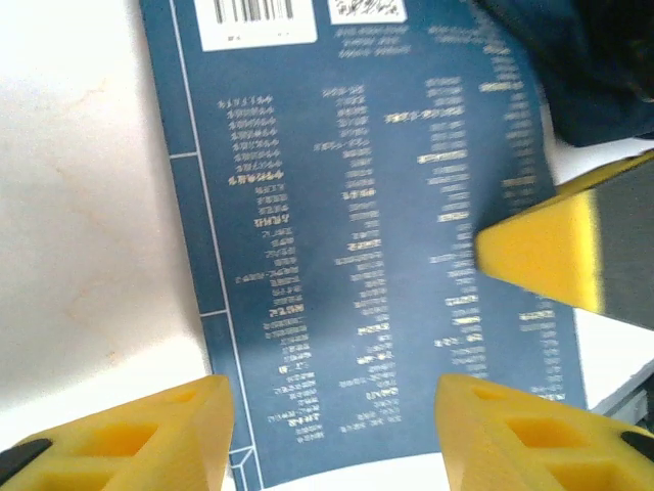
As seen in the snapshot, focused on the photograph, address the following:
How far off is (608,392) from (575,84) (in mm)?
222

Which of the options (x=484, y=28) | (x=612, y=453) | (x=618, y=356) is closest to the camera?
(x=612, y=453)

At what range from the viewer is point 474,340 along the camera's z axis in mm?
148

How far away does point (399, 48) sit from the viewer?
13.3 centimetres

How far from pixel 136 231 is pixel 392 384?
10.0 cm

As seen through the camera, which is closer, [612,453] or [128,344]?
[612,453]

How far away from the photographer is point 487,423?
67 mm

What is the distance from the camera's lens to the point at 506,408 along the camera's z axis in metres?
0.072

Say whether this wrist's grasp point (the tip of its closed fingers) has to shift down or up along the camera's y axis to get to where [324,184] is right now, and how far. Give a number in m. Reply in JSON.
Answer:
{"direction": "up", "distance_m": 0.054}

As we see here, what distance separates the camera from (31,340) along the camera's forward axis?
0.356ft

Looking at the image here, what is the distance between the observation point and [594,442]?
61 mm

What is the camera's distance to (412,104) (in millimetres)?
136

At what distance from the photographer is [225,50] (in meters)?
0.117

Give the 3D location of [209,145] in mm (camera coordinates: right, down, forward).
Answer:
(-35, -29, 119)

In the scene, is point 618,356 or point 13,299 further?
point 618,356

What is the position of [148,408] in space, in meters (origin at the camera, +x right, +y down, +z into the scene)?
(-0.033, 0.030, 0.074)

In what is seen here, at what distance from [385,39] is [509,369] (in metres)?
0.127

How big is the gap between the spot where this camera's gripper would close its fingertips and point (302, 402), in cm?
4.9

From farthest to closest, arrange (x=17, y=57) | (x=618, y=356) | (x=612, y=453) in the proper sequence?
(x=618, y=356), (x=17, y=57), (x=612, y=453)

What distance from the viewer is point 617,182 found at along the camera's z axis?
0.107 metres

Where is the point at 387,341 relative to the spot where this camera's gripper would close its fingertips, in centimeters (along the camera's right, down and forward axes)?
(2.0, -0.1, 4.9)

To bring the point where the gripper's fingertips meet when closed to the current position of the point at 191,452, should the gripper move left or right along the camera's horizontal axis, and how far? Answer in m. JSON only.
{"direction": "left", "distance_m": 0.025}

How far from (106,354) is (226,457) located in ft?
0.174

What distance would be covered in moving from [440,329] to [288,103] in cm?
9.4

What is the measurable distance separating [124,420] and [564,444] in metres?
0.077

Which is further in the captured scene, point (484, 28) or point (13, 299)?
point (484, 28)

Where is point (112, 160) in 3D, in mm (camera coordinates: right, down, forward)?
(-62, -24, 115)
